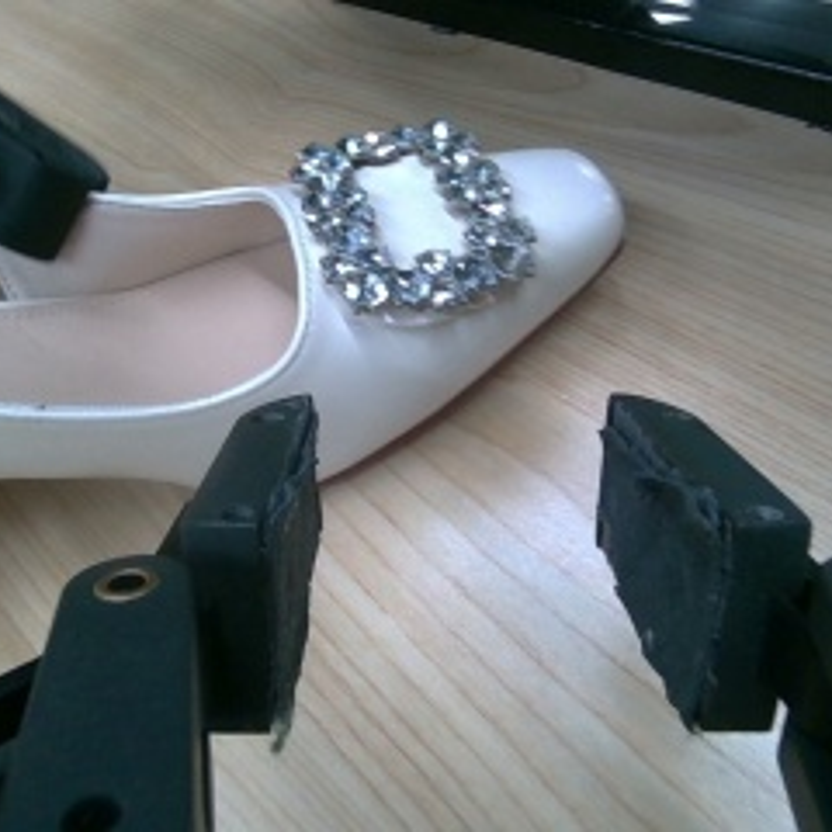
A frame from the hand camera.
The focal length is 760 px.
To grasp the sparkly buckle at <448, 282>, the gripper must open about 1.6in.
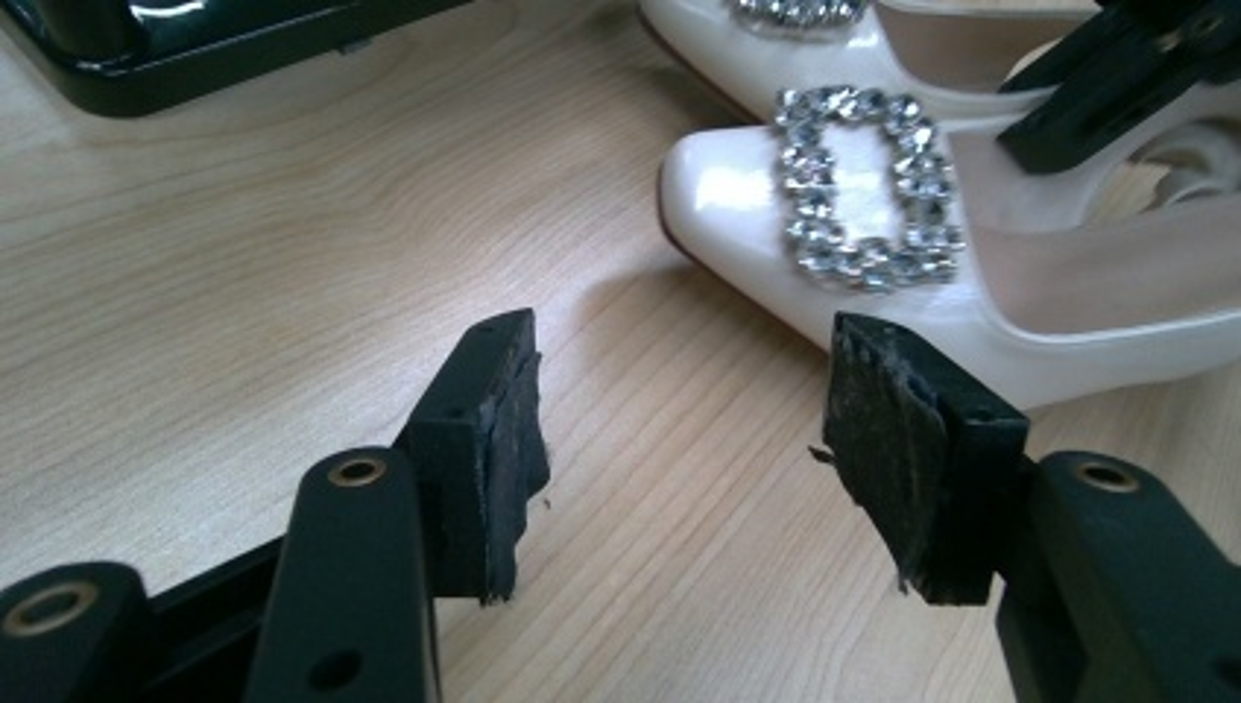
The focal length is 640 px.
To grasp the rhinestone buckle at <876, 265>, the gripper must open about 1.5in.
